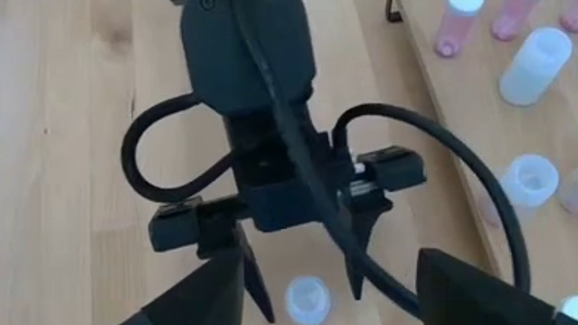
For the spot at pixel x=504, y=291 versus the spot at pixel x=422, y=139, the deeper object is the spot at pixel x=422, y=139.
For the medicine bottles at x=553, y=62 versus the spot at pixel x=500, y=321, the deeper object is the medicine bottles at x=553, y=62.
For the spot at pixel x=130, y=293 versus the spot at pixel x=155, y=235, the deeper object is the spot at pixel x=130, y=293.
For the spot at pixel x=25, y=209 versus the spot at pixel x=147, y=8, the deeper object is the spot at pixel x=147, y=8.
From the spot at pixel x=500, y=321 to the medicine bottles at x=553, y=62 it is 33.7 cm.
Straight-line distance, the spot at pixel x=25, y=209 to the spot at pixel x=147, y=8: 24.9 cm.
